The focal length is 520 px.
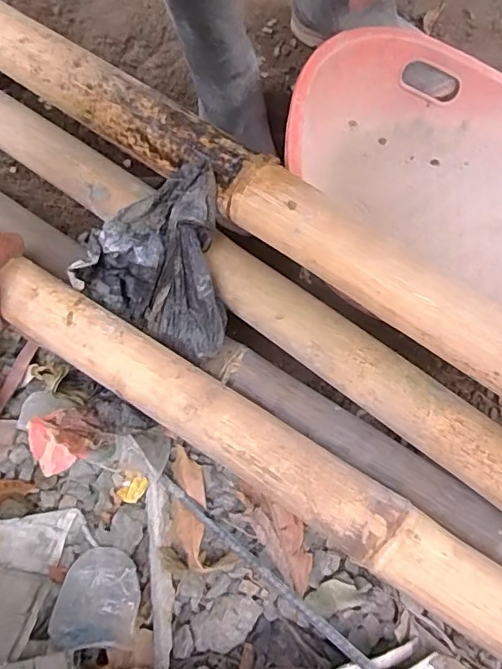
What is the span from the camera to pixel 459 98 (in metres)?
0.735

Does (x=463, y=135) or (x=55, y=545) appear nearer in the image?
(x=55, y=545)

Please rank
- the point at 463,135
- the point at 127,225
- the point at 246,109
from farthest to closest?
the point at 463,135, the point at 246,109, the point at 127,225

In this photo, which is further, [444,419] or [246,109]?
[246,109]

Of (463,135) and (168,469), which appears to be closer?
(168,469)

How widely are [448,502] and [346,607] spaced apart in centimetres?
14.5

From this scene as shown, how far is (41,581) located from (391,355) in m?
0.417

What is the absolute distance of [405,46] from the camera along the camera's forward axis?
0.687 meters

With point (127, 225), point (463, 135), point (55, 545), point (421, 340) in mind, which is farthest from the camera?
point (463, 135)

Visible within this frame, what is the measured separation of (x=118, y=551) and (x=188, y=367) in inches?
8.12

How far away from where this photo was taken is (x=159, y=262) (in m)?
0.495

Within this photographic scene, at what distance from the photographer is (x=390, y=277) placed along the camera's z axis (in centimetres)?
43.0

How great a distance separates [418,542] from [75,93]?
52.8 centimetres

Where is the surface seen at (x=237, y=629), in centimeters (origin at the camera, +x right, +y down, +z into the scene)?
(-1.3, 28.9, 50.9)

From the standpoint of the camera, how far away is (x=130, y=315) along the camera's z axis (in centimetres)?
53.7

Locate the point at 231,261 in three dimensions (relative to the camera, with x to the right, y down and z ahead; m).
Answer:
(-0.019, -0.072, 0.515)

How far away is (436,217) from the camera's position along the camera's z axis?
2.288 ft

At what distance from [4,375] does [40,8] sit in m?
0.619

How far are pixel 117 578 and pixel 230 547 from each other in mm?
115

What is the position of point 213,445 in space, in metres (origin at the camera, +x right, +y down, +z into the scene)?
(-0.034, 0.100, 0.470)

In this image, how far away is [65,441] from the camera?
48.4 cm

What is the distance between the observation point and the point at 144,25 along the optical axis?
827 mm

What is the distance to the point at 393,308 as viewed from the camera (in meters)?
0.435
